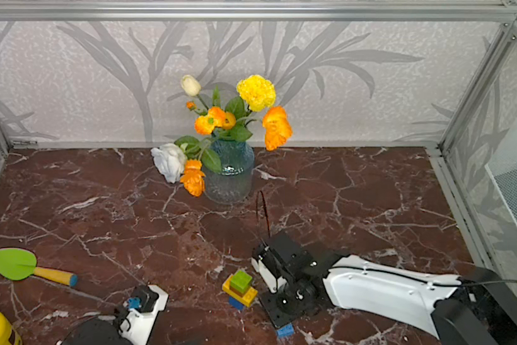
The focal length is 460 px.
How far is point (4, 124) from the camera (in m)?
1.206
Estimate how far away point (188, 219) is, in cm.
108.7
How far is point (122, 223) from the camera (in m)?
1.081
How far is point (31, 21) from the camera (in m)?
0.999
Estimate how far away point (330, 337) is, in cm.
90.4
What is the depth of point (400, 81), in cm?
113.4
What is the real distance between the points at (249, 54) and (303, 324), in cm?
60.5
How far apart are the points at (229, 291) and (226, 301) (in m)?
0.052
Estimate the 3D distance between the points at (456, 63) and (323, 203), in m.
0.451
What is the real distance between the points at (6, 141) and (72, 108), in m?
0.210
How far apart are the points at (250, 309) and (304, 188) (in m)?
0.360
